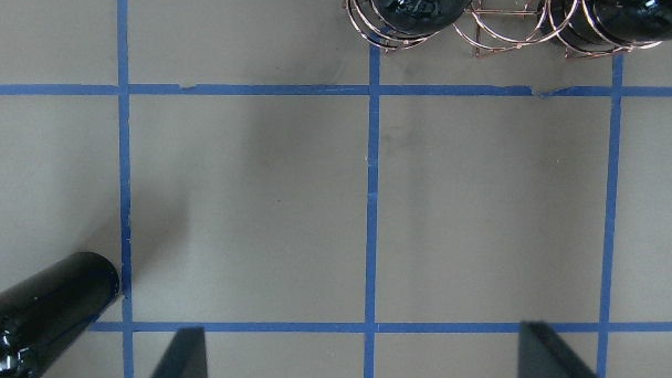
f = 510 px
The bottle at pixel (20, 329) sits three hundred fifteen millimetres from the gripper's fingertips.
